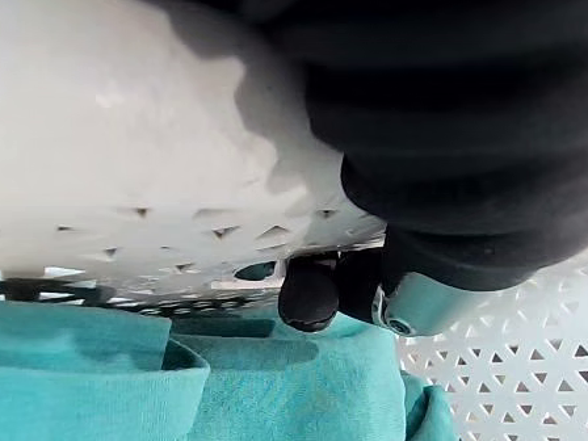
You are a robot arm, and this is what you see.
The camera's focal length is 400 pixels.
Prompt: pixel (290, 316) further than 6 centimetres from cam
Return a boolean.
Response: true

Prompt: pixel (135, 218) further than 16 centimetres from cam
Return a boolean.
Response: false

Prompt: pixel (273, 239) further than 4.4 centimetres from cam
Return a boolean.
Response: true

